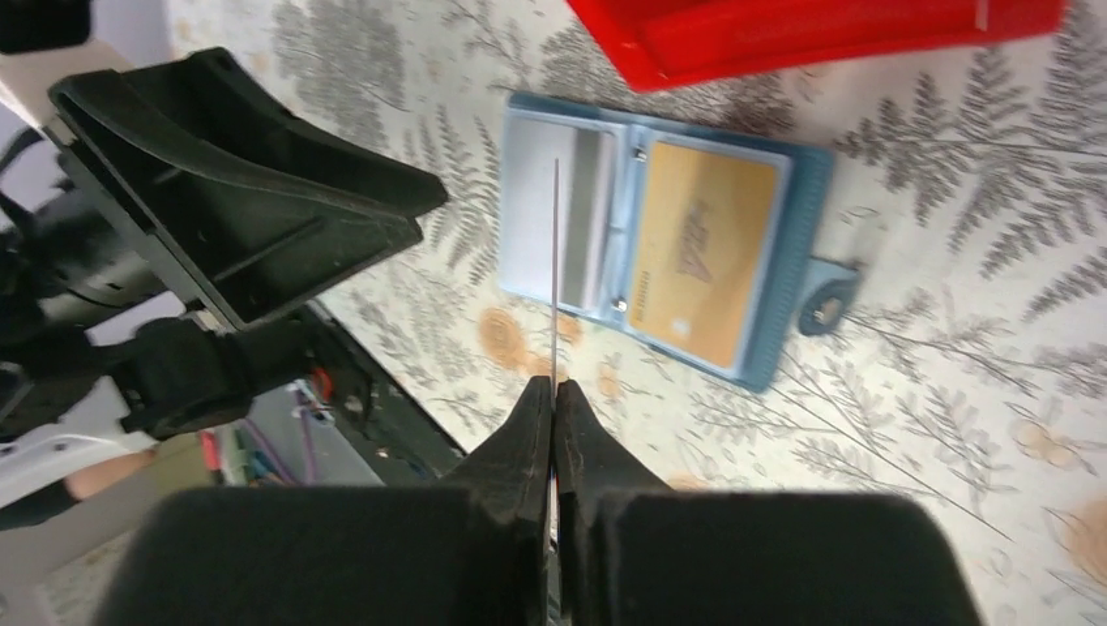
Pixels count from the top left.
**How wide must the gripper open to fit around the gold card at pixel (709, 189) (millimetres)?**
About 52 mm.

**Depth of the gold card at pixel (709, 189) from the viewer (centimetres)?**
About 22.0 cm.

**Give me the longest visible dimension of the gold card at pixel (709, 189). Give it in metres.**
About 0.085 m.

